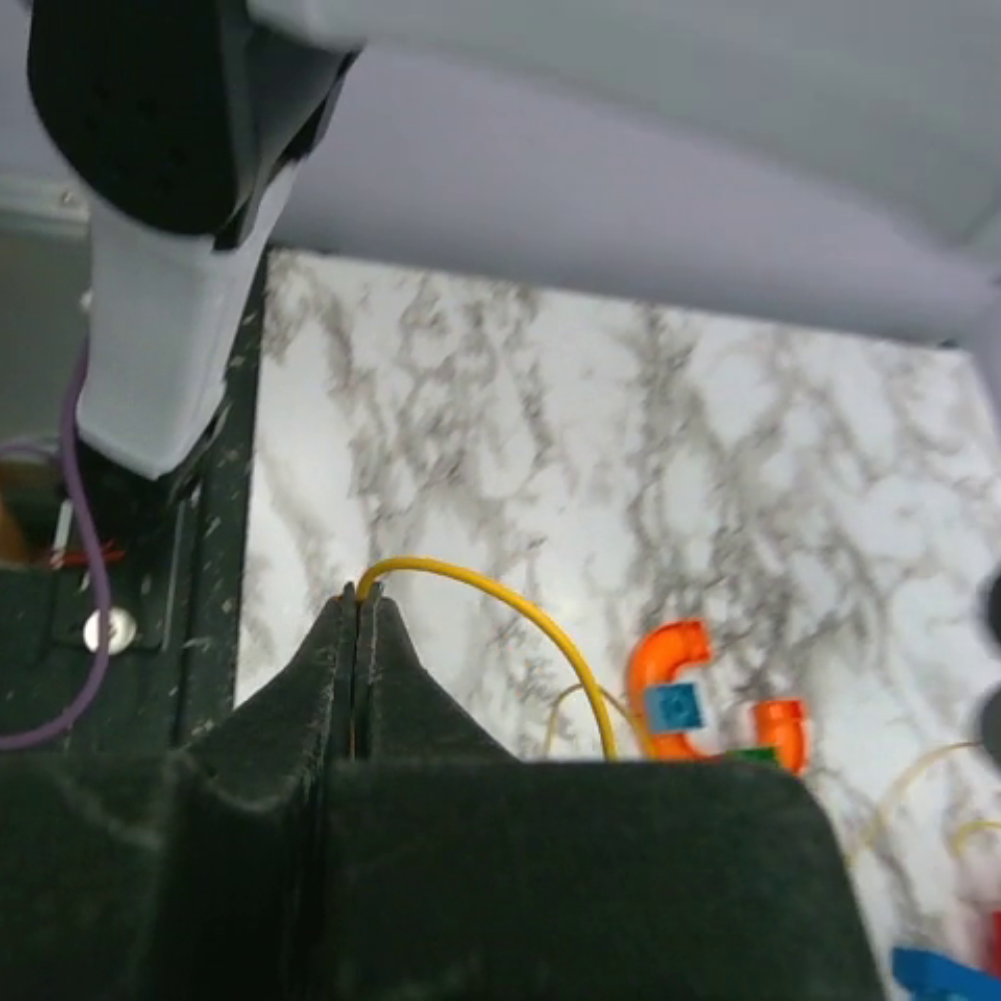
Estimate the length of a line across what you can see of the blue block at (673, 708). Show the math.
Real size ≈ 3.6 cm
Edge pixels: (647, 712), (699, 705)
Apparent size = √((699 − 647)² + (712 − 705)²) = 52 px
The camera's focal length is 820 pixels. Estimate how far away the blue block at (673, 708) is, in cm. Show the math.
Distance = focal length × real size ÷ apparent size = 820 × 3.6 ÷ 52 = 56.8 cm
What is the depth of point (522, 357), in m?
0.697
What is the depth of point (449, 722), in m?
0.088
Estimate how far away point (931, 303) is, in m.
0.815
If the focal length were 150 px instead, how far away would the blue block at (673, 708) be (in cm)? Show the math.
Distance = focal length × real size ÷ apparent size = 150 × 3.6 ÷ 52 = 10.4 cm
